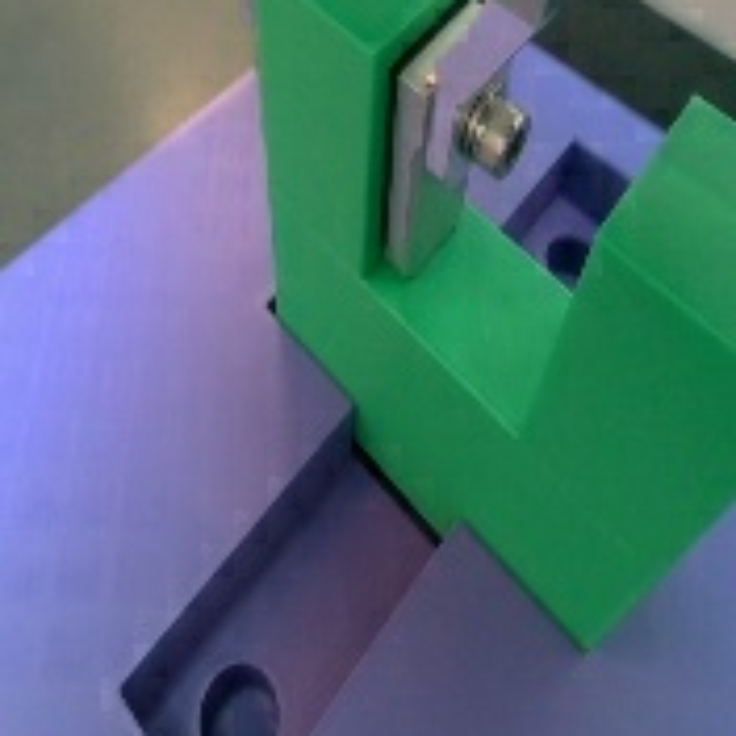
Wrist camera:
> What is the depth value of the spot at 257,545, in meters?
0.164
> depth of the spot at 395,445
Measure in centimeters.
17.3
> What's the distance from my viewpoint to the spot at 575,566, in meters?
0.142
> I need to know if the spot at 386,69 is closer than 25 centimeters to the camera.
Yes
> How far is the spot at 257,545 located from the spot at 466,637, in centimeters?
5.3
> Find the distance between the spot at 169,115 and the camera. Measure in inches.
11.6
